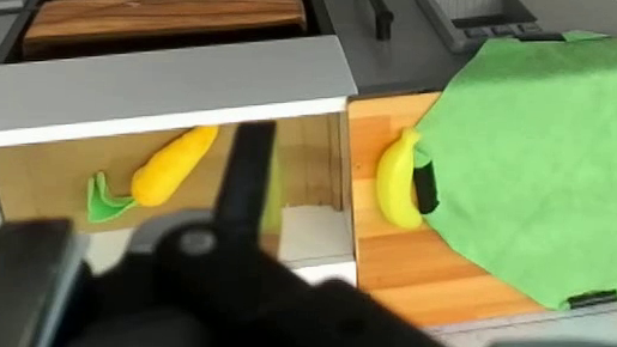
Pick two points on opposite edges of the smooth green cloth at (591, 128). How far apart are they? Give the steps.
Physical size: about 25.0 cm
Endpoints: (591, 37), (591, 292)
Size in pixels = 292 - 37 = 255 px
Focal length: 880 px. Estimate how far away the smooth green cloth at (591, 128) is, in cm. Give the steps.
Distance = focal length * physical size / size in pixels = 880 * 25.0 / 255 = 86.3 cm
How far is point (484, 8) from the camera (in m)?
1.02
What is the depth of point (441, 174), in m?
0.78
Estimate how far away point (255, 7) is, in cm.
103.2
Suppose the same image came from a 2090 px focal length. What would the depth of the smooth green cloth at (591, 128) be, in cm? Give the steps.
Distance = focal length * physical size / size in pixels = 2090 * 25.0 / 255 = 204.9 cm
